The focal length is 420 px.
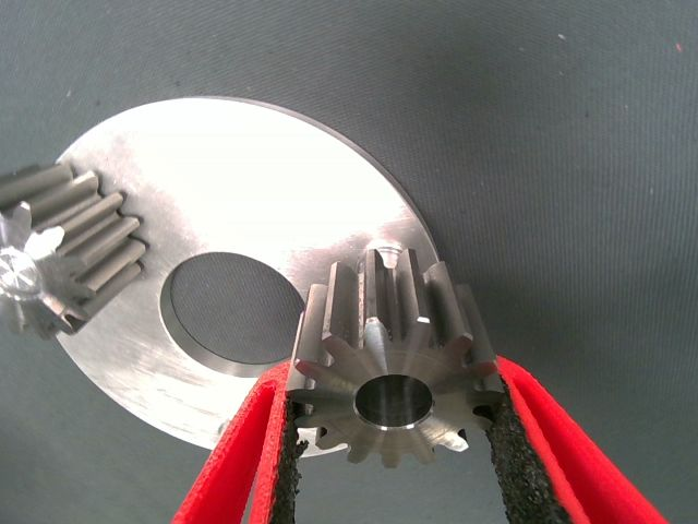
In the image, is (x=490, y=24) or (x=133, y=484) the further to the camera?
(x=133, y=484)

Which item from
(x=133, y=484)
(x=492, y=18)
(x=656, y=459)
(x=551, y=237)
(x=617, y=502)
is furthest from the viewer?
(x=133, y=484)

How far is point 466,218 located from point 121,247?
100 mm

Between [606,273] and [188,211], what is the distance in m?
0.127

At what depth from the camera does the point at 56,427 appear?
187mm

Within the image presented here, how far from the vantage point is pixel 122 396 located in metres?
0.163

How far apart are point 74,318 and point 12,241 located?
23mm

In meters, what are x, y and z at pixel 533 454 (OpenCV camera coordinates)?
(0.030, 0.030, 0.068)

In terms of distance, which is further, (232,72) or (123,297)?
(123,297)

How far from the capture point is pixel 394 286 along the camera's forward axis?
0.090m

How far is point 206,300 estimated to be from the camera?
0.145m

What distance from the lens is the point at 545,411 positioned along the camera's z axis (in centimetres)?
7.4

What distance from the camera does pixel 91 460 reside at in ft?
0.642

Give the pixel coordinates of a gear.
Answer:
(386,366)

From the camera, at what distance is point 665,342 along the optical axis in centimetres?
13.7

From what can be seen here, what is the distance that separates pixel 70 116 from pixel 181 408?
10.9 centimetres

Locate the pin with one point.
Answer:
(387, 260)

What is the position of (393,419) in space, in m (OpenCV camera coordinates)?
(0.008, 0.031, 0.086)

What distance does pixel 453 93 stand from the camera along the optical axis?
0.106 m
